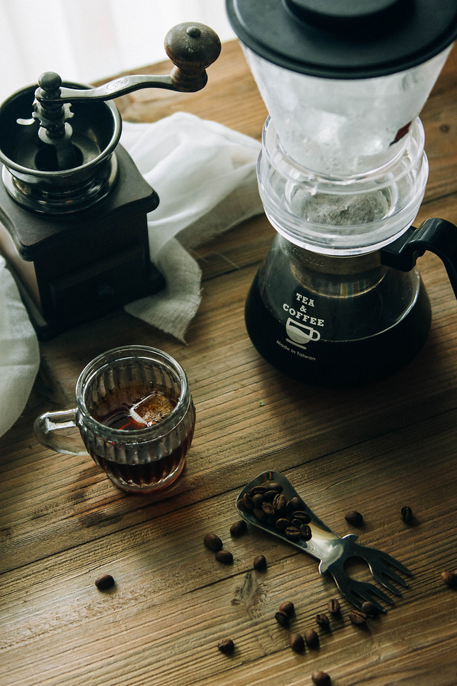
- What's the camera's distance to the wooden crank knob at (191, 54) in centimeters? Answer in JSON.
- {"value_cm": 64.7}
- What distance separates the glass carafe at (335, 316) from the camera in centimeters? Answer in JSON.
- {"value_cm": 69.9}
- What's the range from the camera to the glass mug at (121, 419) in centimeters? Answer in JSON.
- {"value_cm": 72.1}
